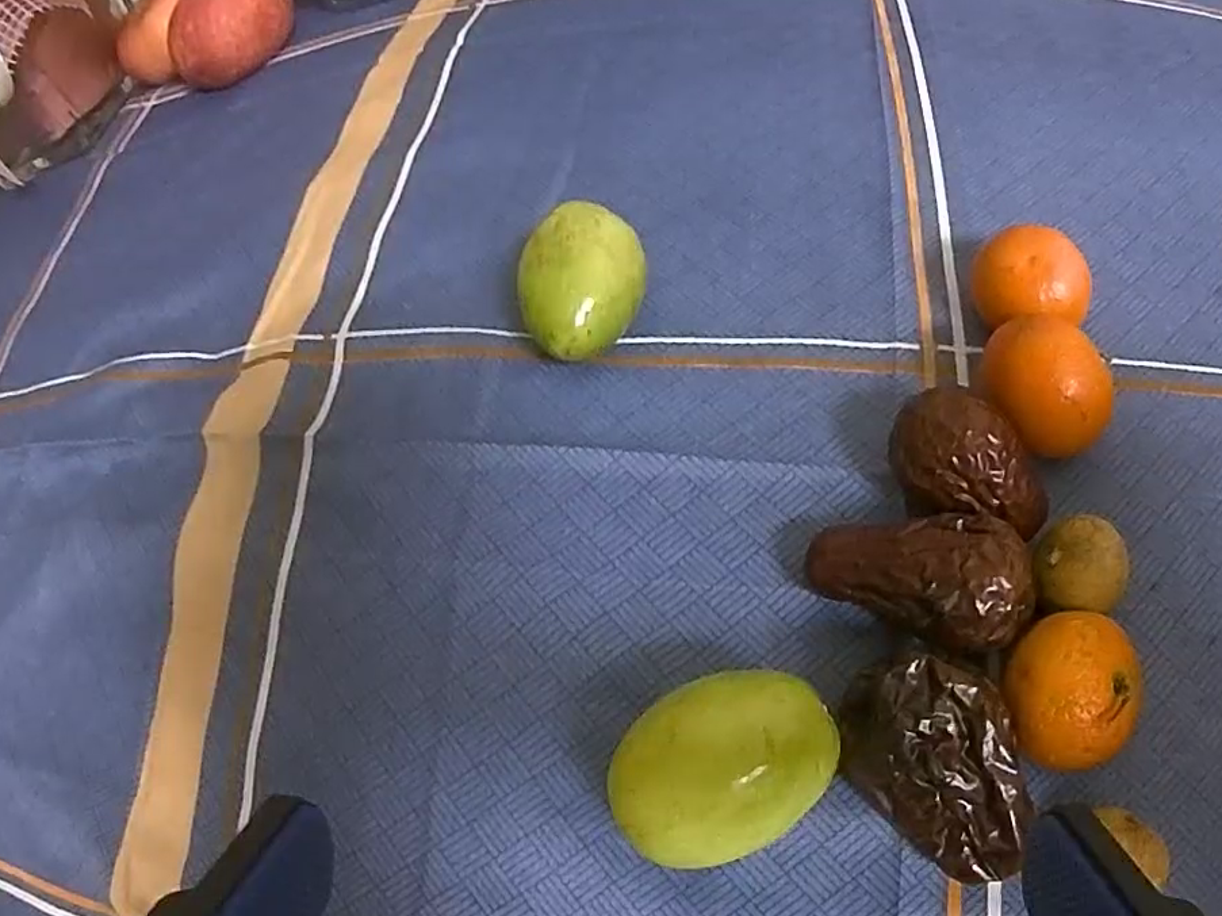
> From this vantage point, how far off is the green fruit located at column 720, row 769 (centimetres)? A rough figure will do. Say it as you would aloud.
Sixteen centimetres
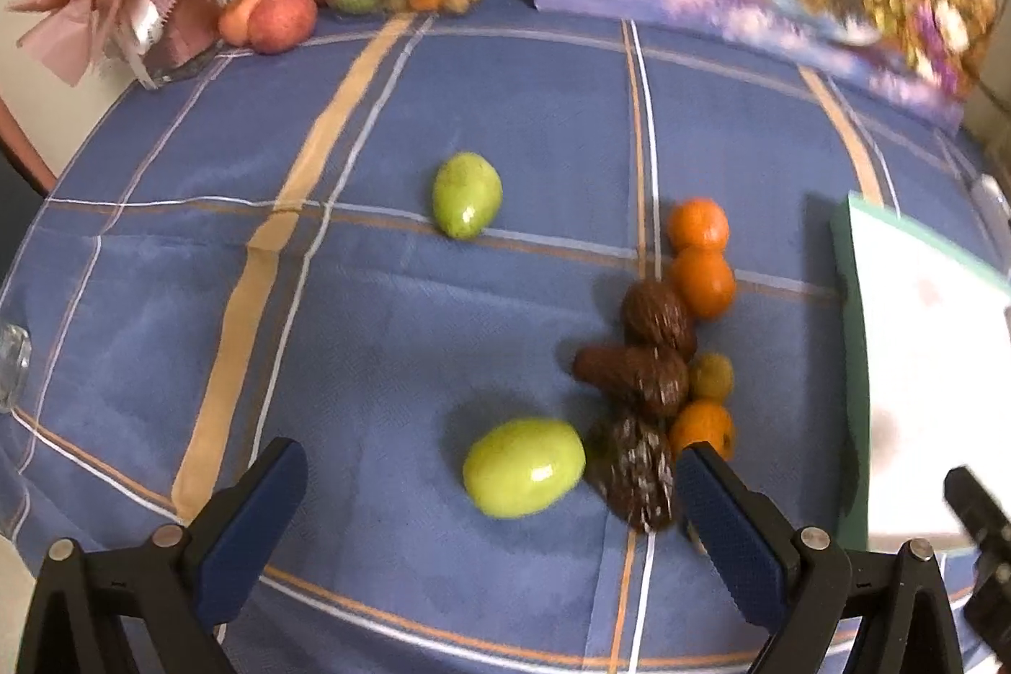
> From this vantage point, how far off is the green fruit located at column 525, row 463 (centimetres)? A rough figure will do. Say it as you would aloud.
Sixteen centimetres
